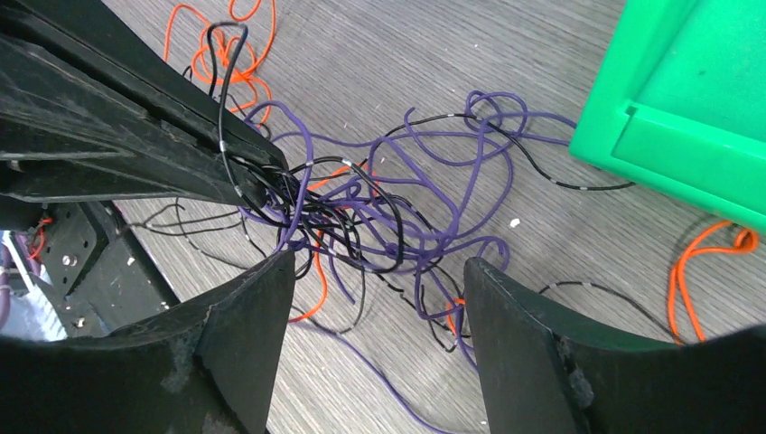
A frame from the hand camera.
Q: State the lateral offset of the bright green plastic bin at (671, 128) with respect to the gripper tips. Give it in centimetres.
A: From here, 9.7 centimeters to the right.
Q: Along the line the hand is pointing, how far ahead of the fingertips does the bright green plastic bin at (671, 128) lie, in centimetres?
A: The bright green plastic bin at (671, 128): 2.2 centimeters.
